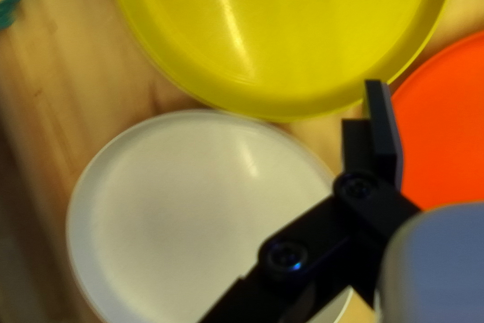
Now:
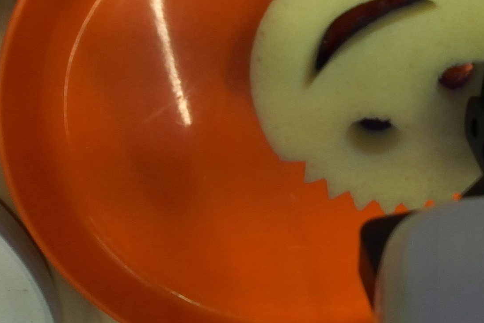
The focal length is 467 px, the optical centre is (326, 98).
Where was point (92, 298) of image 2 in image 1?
hidden
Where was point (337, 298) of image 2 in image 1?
out of view
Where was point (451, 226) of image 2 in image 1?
on the gripper
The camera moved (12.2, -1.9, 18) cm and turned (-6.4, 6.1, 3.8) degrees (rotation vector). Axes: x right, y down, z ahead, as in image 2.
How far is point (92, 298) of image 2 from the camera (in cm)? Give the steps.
Same point in image 1: hidden, so can't triangulate
Depth ≈ 22.2 cm
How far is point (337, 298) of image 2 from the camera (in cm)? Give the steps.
Same point in image 1: out of view, so can't triangulate
Depth ≈ 25.3 cm
